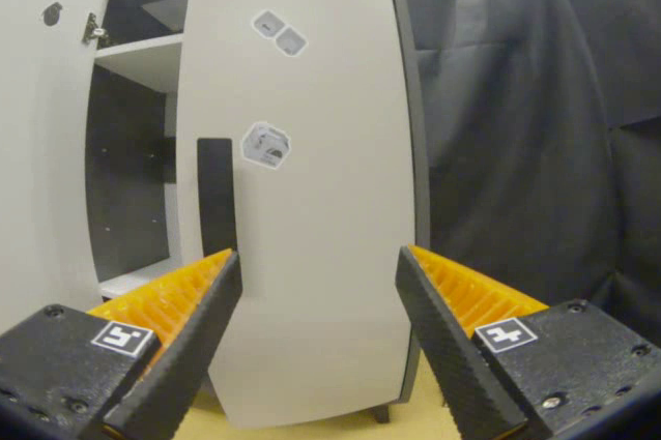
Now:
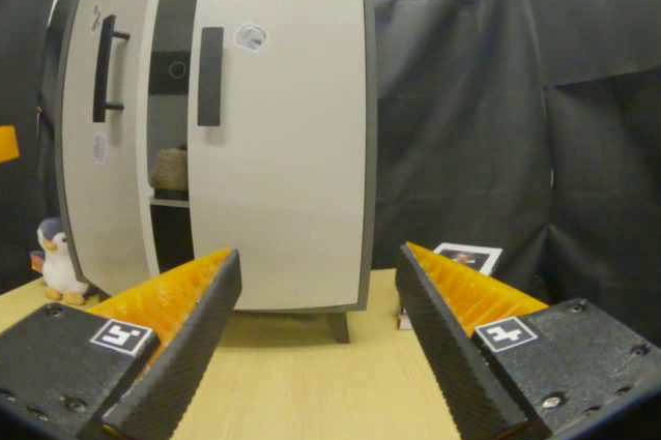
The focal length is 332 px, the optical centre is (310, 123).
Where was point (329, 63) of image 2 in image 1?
[369, 176]
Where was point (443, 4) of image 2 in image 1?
[493, 48]
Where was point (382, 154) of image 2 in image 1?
[439, 225]
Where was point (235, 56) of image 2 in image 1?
[246, 174]
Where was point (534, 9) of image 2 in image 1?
[588, 40]
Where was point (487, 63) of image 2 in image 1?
[547, 110]
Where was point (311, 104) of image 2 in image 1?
[347, 230]
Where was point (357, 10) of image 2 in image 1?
[401, 98]
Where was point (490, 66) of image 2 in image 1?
[550, 113]
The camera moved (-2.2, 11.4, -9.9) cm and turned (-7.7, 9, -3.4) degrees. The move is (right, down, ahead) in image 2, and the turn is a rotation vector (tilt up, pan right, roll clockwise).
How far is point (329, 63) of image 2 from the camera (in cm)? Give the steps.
Match in image 1: (369, 176)
Lens distortion: too large to triangulate
Depth by eye ≈ 45.4 cm
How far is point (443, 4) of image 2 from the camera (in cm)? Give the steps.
Match in image 1: (493, 48)
Lens distortion: too large to triangulate
Depth by eye ≈ 107.3 cm
